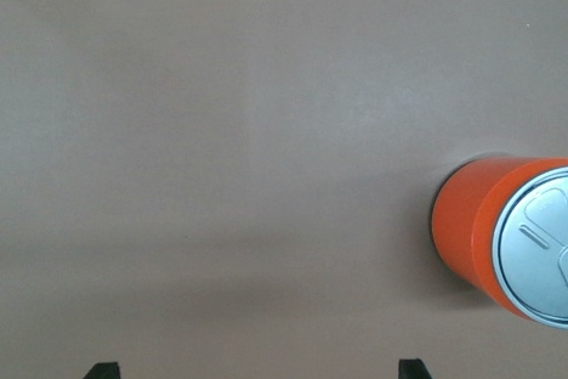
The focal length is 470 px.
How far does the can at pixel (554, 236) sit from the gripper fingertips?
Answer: 40.3 centimetres.
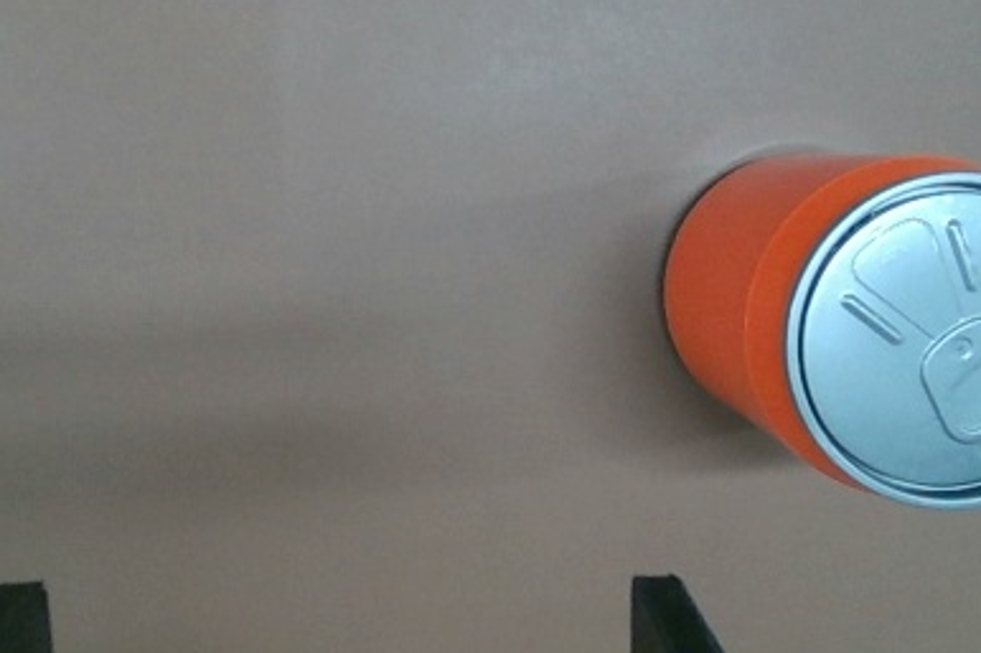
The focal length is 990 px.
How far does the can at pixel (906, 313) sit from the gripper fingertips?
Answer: 39.6 centimetres.
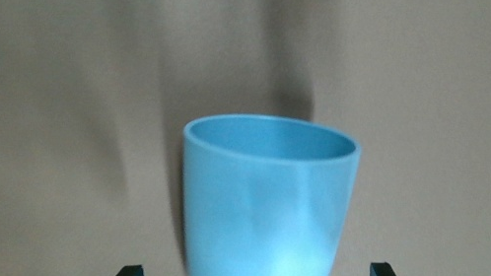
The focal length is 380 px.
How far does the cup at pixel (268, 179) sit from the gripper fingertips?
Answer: 4.5 centimetres.
